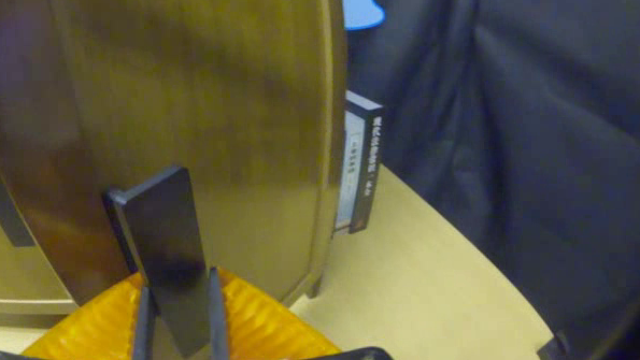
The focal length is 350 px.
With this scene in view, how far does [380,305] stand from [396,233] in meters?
0.17

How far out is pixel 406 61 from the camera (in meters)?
0.76

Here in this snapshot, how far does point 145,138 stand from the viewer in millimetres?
110

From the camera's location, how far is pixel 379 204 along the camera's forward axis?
67.9cm

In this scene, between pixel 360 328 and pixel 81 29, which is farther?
pixel 360 328

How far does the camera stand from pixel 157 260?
107 millimetres

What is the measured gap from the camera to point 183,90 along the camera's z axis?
0.386 feet

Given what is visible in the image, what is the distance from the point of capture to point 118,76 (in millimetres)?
92

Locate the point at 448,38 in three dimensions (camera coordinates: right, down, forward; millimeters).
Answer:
(355, -365, 765)

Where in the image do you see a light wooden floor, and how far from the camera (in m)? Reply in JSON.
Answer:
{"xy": [437, 306], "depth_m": 0.484}

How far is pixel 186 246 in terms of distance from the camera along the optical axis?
118mm

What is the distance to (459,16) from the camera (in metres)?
0.73

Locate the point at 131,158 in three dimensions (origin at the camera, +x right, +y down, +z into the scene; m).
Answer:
(-0.065, -0.008, 0.107)

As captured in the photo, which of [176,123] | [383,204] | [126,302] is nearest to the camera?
[126,302]

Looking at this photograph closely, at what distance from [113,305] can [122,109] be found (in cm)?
7.7

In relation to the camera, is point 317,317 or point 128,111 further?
point 317,317

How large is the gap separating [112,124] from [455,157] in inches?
43.23

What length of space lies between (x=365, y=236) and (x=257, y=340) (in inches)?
20.31
